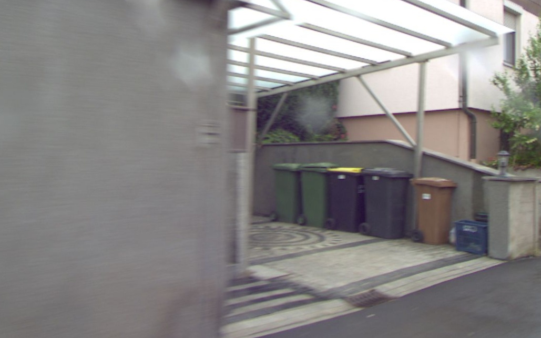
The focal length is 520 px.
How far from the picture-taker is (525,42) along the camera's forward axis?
12.0 meters

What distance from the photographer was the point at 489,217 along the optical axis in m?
7.01

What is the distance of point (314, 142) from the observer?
9.93 m

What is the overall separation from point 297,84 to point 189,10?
22.2 feet

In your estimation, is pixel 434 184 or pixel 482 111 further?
pixel 482 111

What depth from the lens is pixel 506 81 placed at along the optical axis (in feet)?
33.3

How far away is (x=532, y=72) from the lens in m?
10.8

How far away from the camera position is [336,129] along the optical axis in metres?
12.4

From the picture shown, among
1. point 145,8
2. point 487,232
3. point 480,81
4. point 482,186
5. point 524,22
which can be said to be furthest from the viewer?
point 524,22

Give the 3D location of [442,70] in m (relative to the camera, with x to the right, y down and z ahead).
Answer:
(3.60, -1.98, 10.88)

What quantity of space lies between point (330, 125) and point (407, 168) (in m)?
4.12

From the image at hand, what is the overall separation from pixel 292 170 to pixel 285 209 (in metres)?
0.72

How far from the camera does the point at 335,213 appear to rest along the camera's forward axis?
28.9 ft

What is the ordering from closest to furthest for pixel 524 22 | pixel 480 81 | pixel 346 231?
pixel 346 231 < pixel 480 81 < pixel 524 22

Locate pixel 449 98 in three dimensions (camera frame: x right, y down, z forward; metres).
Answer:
(3.70, -1.40, 10.78)

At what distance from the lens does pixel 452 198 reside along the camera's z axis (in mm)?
7680

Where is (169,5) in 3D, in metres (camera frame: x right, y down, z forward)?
(-0.64, -1.01, 3.30)

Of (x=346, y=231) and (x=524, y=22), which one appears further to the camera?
(x=524, y=22)

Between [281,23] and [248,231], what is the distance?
14.4 ft

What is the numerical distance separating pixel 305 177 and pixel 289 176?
1.51ft

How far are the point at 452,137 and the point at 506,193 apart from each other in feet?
14.4

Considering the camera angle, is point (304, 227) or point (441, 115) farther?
point (441, 115)

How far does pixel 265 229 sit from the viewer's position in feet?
28.1
